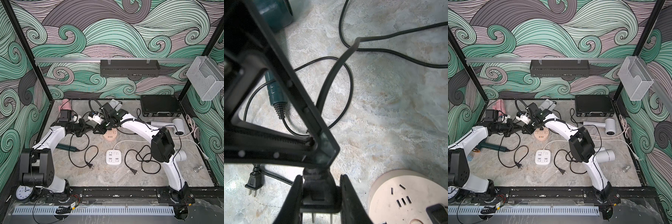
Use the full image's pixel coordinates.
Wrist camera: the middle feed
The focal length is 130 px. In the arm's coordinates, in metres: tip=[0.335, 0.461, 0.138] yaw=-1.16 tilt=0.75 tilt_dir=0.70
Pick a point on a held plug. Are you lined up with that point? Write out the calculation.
Held plug: pixel (319, 198)
Where the gripper would land, going straight down: (319, 182)
Error right in the image ≈ 0.004 m
Error up in the image ≈ -0.004 m
Image right, in the arm's axes = (cos(yaw), sin(yaw)) = (cos(-1.16), sin(-1.16)) = (0.399, -0.917)
Image up, in the arm's axes = (-sin(yaw), cos(yaw)) = (0.917, 0.399)
Move = error right × image right + error up × image up = 0.004 × (0.399, -0.917) + (-0.004) × (0.917, 0.399) = (-0.002, -0.005) m
Target = tip + move = (0.335, 0.461) + (-0.002, -0.005) = (0.333, 0.456) m
Length of the move = √((-0.002)² + (-0.005)²) = 0.005 m
Lined up (within 0.02 m)? 0.005 < 0.02, so yes
